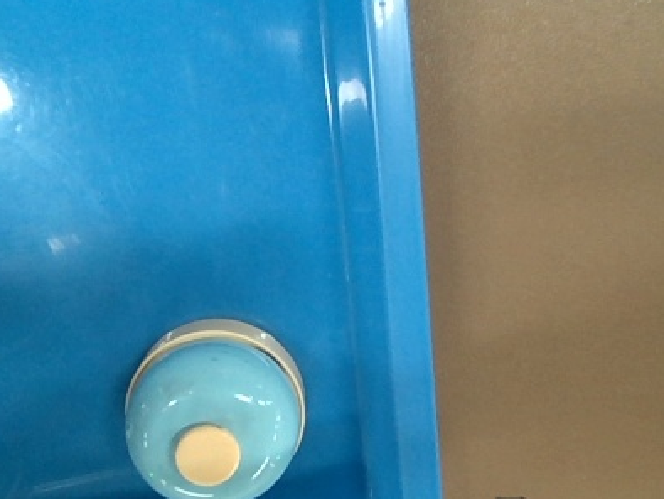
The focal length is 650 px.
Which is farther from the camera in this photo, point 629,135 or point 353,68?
point 629,135

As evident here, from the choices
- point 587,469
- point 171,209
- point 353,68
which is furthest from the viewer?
point 587,469

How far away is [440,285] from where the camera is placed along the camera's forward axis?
24.2 centimetres

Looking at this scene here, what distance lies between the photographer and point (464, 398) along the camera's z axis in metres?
0.250

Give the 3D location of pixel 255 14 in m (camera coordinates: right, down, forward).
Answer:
(-0.025, -0.077, 0.217)

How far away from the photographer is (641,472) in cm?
26.0

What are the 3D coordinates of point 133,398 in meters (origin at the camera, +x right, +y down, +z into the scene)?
(-0.067, 0.051, 0.220)

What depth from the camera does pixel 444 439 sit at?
0.253 metres

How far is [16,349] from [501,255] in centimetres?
18.0

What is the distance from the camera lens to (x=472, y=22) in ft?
0.740

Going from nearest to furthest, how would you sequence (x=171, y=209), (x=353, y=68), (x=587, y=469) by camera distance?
1. (x=353, y=68)
2. (x=171, y=209)
3. (x=587, y=469)

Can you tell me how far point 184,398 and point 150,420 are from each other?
1.4 cm

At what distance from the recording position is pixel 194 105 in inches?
8.70

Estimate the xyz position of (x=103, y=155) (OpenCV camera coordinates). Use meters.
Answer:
(-0.077, -0.031, 0.223)

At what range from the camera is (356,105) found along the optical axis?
0.208m

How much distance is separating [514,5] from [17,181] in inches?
7.08

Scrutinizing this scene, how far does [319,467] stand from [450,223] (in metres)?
0.105

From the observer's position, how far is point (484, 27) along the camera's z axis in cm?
22.6

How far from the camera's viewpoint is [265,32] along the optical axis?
21.8 centimetres

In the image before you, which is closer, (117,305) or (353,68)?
(353,68)

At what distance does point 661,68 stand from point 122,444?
241 mm

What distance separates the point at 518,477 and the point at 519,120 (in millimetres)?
141

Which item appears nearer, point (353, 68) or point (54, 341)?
point (353, 68)
